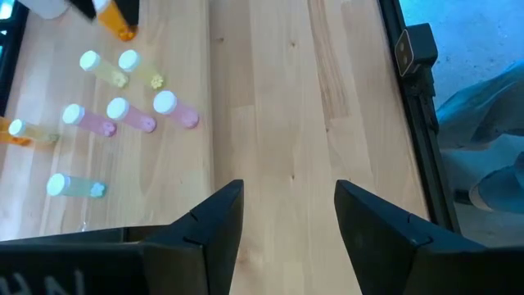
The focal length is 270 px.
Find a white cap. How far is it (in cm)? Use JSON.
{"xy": [166, 101], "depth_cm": 29.6}
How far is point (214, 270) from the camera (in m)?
0.07
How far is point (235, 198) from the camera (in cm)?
8.7
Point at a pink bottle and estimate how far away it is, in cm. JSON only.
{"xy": [123, 111], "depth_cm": 31.0}
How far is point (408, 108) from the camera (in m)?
0.33
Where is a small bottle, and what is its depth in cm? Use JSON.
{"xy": [93, 65], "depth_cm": 34.5}
